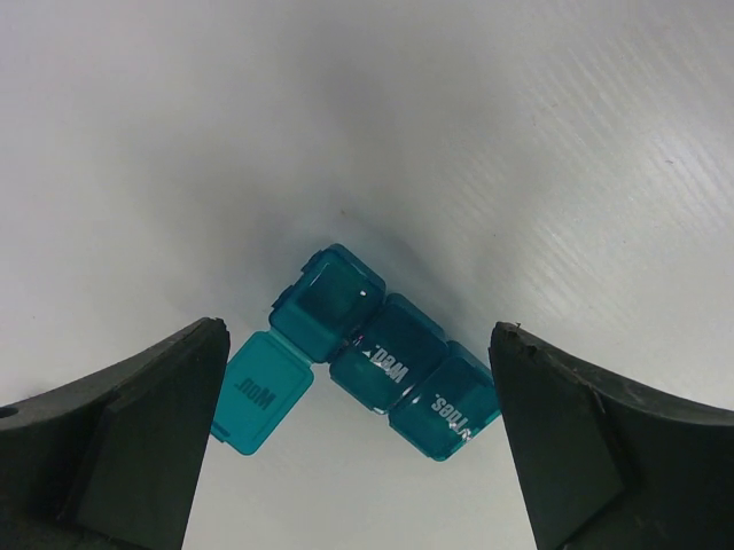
- Report the depth value at the spot at pixel column 364, row 268. I need it in mm. Digits only.
= 163
- What's the camera-distance offset of the spot at pixel column 707, row 366 beyond the spot at pixel column 618, row 384? I need it in mm. Digits only.
= 75
- Find the distance between the spot at pixel column 457, row 56 and the camera. I need it in mm. Digits only.
= 149
- Which one is deeper in the image, the spot at pixel column 303, row 469 or the spot at pixel column 502, row 356?
= spot at pixel column 303, row 469
- Check whether the distance from the camera to the spot at pixel column 499, row 508 is below 100 mm. (yes/no)
= no
